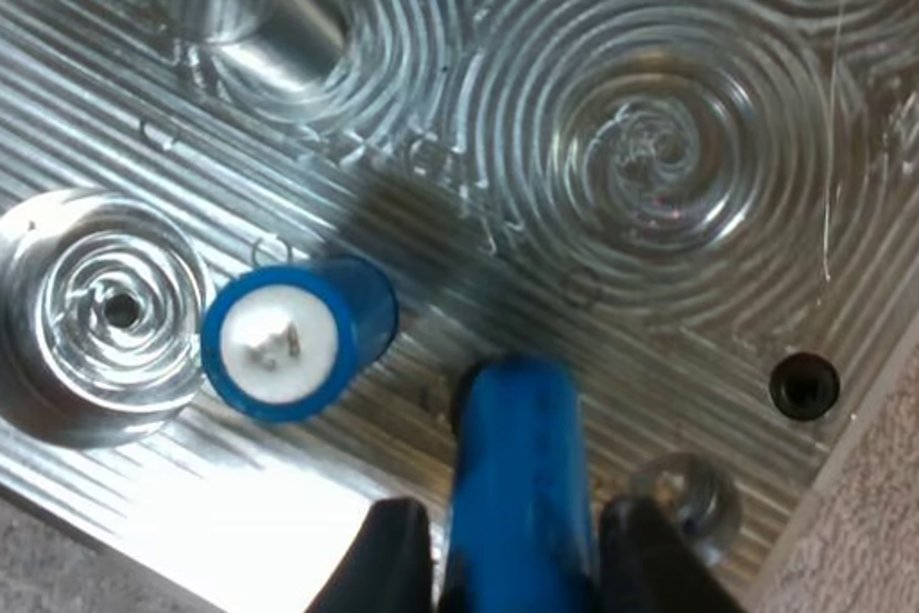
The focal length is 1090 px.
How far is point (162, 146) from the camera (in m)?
0.170
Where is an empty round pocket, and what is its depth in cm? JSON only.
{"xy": [81, 310], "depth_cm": 17.4}
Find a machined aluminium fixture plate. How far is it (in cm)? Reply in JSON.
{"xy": [622, 33], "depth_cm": 16.7}
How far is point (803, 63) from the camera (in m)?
0.166
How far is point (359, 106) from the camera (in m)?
0.169
